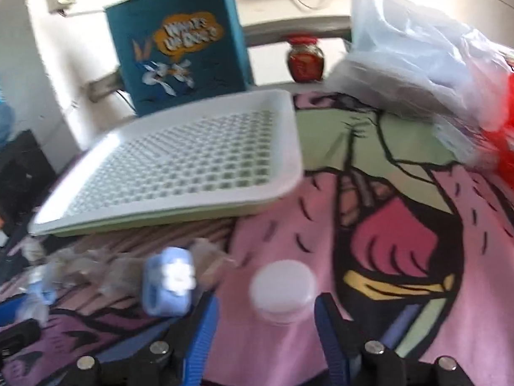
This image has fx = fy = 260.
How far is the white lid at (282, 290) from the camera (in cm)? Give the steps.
Real size ~ 3.7 cm
Opposite edges: (282, 260), (282, 324)
Size in the image = 324 - 260 = 64 px
Distance from the camera = focal length * real size / size in the image = 260 * 3.7 / 64 = 15.0 cm
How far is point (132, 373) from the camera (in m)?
0.06
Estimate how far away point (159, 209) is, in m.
0.17
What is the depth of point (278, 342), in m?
0.13
